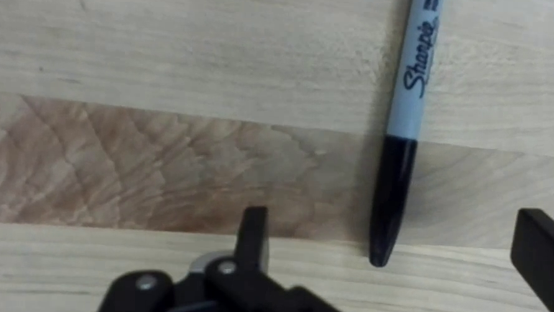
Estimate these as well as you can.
What's the distance to the spot at (519,88) from the camera position? Tell me briefly. Answer: Depth: 18.4cm.
Find the depth of the Sharpie marker at (408,108). Tell me briefly. Answer: 16.5cm or so.
What distance separates the spot at (288,163) from the camera? Tell me briefly. Answer: About 17.1cm from the camera.
How much further from the lens than the spot at (50,54) is the spot at (502,22)? Tell me briefly. Answer: It's 2.6cm farther away.
